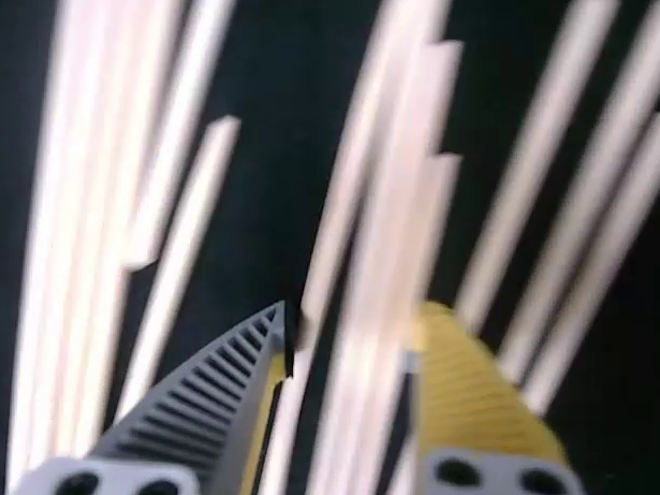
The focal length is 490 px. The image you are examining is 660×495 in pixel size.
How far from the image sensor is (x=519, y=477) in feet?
0.246

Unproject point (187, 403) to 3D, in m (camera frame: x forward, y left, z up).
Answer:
(0.093, 0.027, -0.030)

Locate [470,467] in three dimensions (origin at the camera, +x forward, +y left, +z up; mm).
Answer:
(76, -21, -34)

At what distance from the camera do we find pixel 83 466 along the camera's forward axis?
2.88 inches

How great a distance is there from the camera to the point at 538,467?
77mm

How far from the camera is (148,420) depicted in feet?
0.293

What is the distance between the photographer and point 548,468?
0.077 metres

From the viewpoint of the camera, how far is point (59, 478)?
0.232 feet

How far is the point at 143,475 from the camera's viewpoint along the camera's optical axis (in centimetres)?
7.3

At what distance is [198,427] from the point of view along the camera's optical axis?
0.088 m

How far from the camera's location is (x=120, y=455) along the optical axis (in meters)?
0.082

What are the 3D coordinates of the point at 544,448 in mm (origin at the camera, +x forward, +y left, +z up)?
(84, -36, -34)
